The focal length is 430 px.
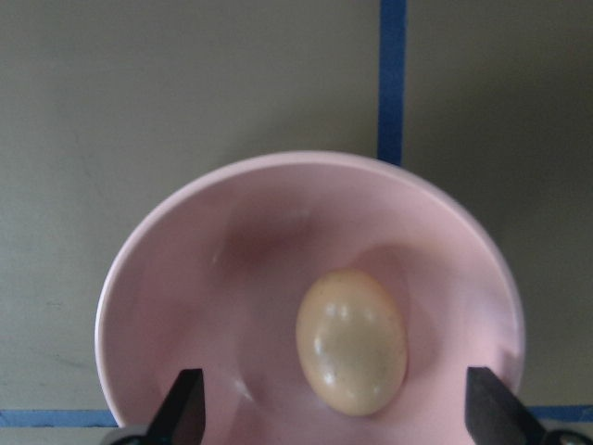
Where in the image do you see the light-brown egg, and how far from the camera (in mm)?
[353,341], 158 mm

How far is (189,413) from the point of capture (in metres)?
0.13

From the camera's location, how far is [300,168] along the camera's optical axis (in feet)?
0.40

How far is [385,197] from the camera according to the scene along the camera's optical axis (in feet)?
0.45

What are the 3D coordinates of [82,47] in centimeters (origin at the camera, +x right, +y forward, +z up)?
(-8.3, 16.3, 6.6)

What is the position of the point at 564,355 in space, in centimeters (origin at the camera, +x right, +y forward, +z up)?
(12.1, 19.5, -6.1)

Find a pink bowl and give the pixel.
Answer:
(186, 231)

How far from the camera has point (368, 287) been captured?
0.16 meters

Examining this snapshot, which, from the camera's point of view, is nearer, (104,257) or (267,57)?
(267,57)

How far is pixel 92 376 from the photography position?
0.20 meters

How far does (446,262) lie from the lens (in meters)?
0.15

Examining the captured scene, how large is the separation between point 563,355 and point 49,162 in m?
0.24

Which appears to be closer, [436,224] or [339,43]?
[436,224]

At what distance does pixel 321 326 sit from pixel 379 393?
3.2cm

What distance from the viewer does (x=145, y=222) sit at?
12.4 cm

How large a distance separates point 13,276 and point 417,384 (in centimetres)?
17.9

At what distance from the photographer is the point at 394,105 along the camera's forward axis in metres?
0.17

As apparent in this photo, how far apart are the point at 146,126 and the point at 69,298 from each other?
87mm
